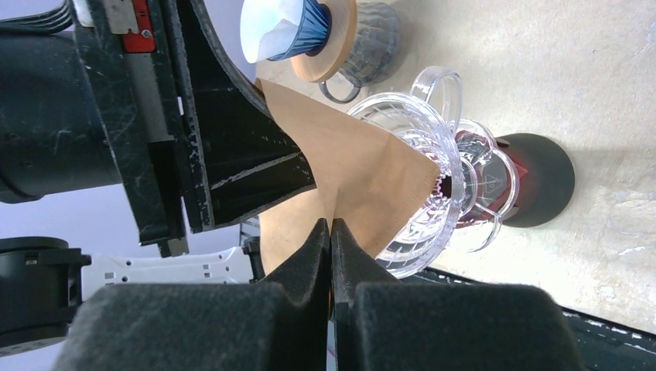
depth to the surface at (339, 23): 37.2 cm
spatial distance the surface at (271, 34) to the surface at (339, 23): 8.3 cm
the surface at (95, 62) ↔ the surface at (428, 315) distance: 10.6 cm
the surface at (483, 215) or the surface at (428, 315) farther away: The surface at (483, 215)
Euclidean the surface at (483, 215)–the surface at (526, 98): 17.1 cm
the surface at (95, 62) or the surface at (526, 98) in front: The surface at (95, 62)
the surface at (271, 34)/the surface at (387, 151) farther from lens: The surface at (271, 34)
